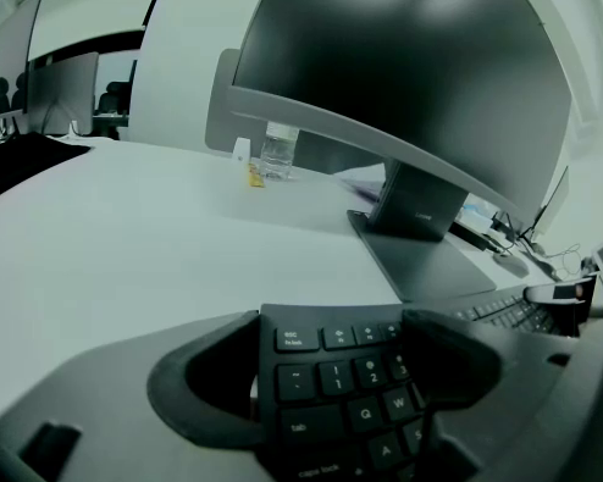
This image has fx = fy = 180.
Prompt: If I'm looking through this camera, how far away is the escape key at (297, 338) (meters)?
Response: The depth is 0.092 m.

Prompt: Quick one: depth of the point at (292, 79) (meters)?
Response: Approximately 0.092 m.

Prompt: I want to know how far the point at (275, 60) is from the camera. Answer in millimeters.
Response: Depth: 85 mm.

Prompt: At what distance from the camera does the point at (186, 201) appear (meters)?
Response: I'd estimate 0.230 m.

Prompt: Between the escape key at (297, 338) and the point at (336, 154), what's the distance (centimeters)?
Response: It comes to 45.9 cm.

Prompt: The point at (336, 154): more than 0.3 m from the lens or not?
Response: Yep

